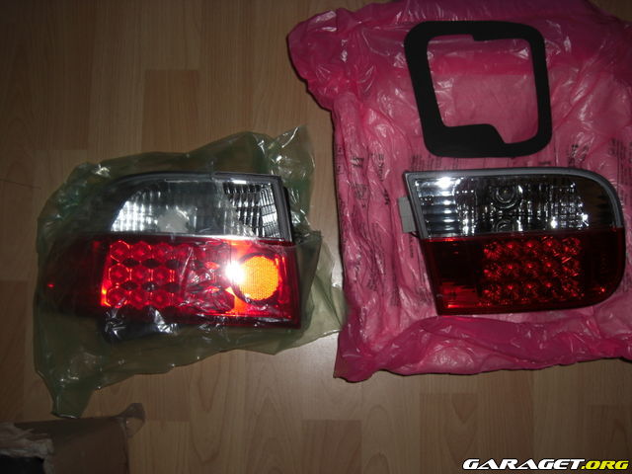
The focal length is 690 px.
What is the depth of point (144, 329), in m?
0.696
